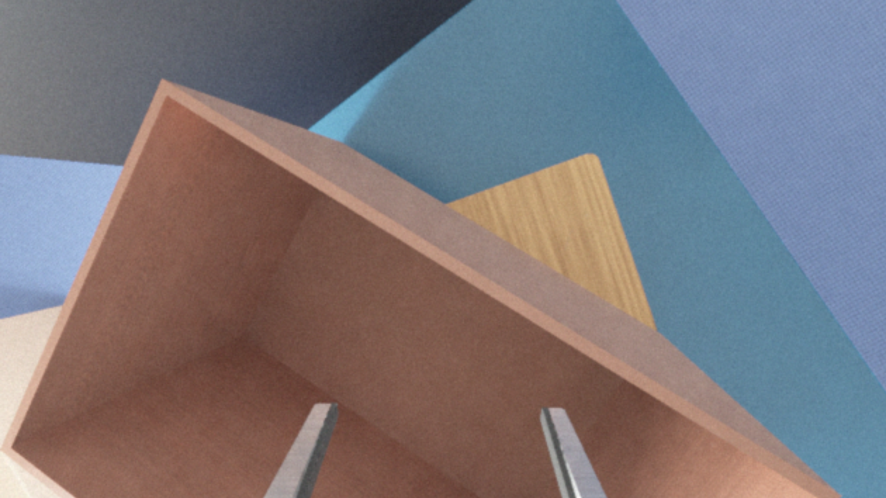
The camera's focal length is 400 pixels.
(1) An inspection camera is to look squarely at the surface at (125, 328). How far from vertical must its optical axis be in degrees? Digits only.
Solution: 90
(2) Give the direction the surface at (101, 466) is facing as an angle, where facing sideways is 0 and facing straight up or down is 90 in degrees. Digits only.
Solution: 0
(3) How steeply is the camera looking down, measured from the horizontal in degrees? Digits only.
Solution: 78
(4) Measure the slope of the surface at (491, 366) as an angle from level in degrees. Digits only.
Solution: 0
